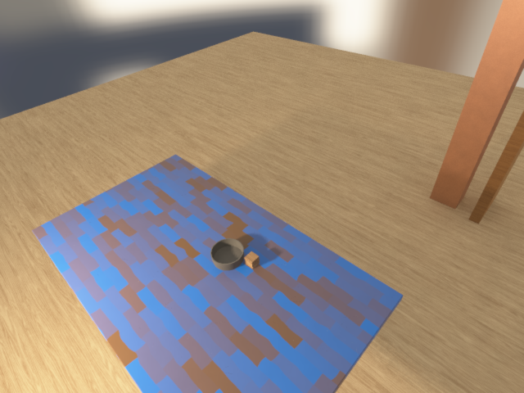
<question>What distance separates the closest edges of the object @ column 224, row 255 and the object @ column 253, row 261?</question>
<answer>approximately 1.0 cm</answer>
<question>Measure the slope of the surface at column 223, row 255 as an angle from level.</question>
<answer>approximately 0 degrees</answer>
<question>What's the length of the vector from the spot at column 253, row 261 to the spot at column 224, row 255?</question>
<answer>approximately 12.4 cm</answer>
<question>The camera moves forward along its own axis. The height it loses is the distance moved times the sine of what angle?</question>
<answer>approximately 41 degrees</answer>
